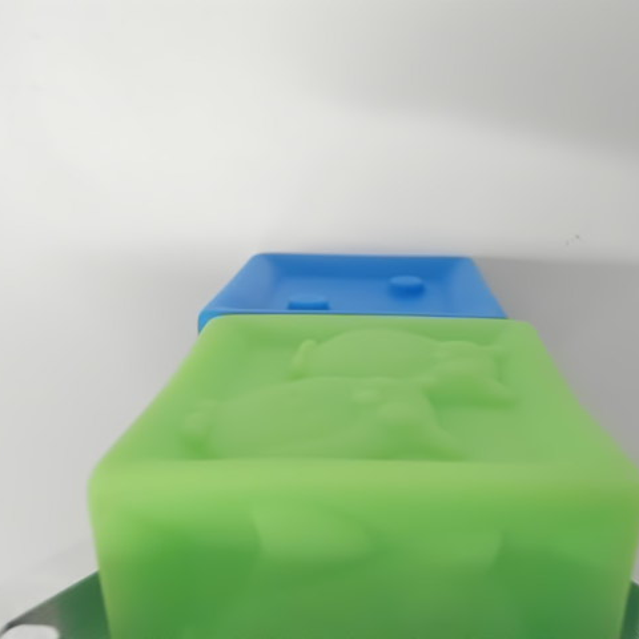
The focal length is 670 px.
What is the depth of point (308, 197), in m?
0.162
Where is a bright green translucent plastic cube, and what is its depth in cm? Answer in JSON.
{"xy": [334, 478], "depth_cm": 6.8}
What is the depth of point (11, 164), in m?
0.161
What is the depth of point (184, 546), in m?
0.070
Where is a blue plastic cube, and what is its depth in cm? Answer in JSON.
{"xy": [278, 282], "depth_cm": 14.6}
